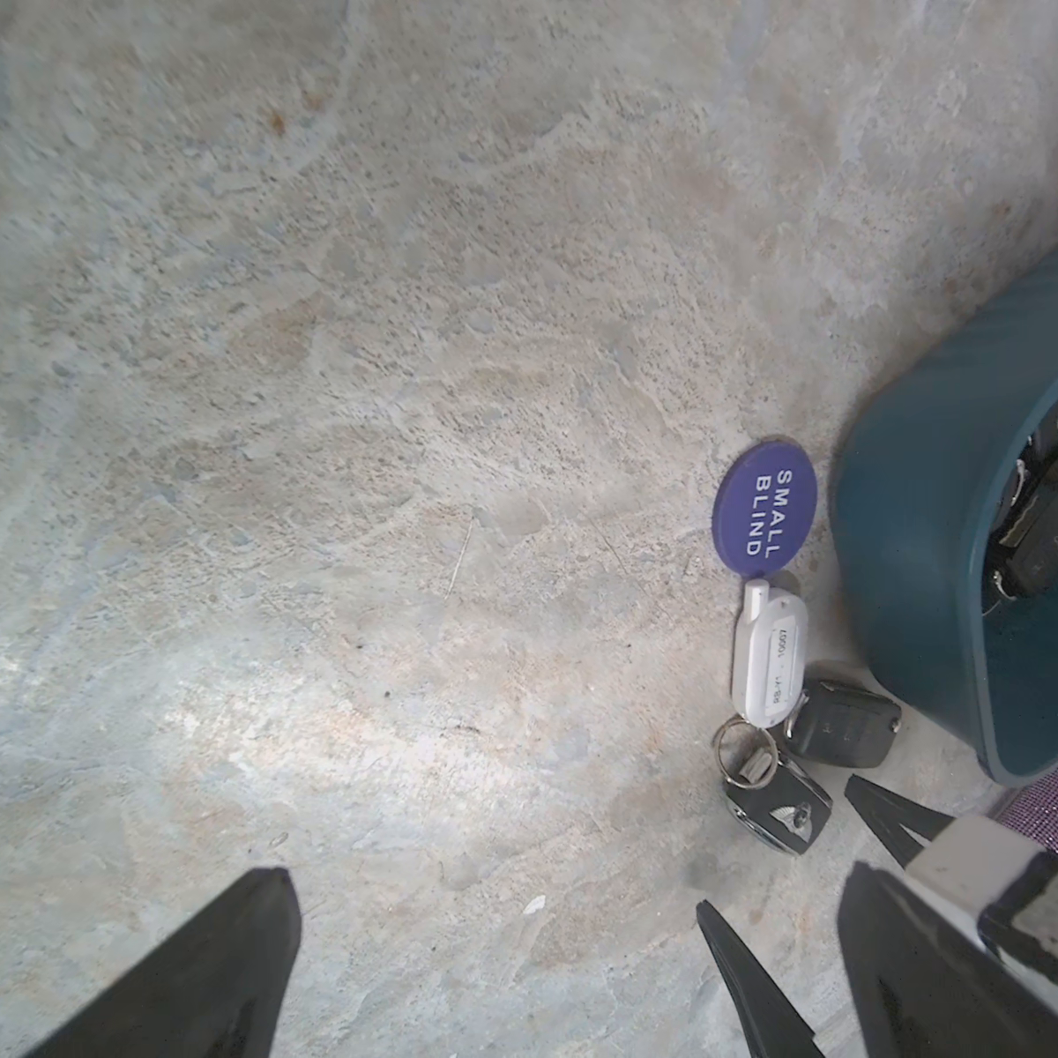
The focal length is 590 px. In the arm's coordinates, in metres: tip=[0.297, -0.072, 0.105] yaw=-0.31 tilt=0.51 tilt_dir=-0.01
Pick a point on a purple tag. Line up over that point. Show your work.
Purple tag: pixel (766, 497)
Spot straight below the gripper: (423, 645)
Offset right in the picture ≈ 0.123 m
Offset up in the picture ≈ 0.028 m
Picture right, in the arm's axes = (cos(yaw), sin(yaw)) = (cos(-0.31), sin(-0.31)) = (0.952, -0.305)
Picture up, in the arm's axes = (-sin(yaw), cos(yaw)) = (0.305, 0.952)
Move = offset right × picture right + offset up × picture up = 0.123 × (0.952, -0.305) + 0.028 × (0.305, 0.952) = (0.126, -0.011) m
Target = tip + move = (0.297, -0.072) + (0.126, -0.011) = (0.423, -0.083) m
Distance to move = √(0.126² + (-0.011)²) = 0.126 m
Lined up to begin with (within 0.02 m)? 0.126 ≥ 0.02, so no
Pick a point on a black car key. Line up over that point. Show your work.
Black car key: pixel (843, 725)
Spot straight below the gripper: (423, 645)
Offset right in the picture ≈ 0.171 m
Offset up in the picture ≈ -0.069 m
Picture right, in the arm's axes = (cos(yaw), sin(yaw)) = (cos(-0.31), sin(-0.31)) = (0.952, -0.305)
Picture up, in the arm's axes = (-sin(yaw), cos(yaw)) = (0.305, 0.952)
Move = offset right × picture right + offset up × picture up = 0.171 × (0.952, -0.305) + (-0.069) × (0.305, 0.952) = (0.142, -0.118) m
Target = tip + move = (0.297, -0.072) + (0.142, -0.118) = (0.439, -0.190) m
Distance to move = √(0.142² + (-0.118)²) = 0.185 m
Lined up to begin with (within 0.02 m)? 0.185 ≥ 0.02, so no
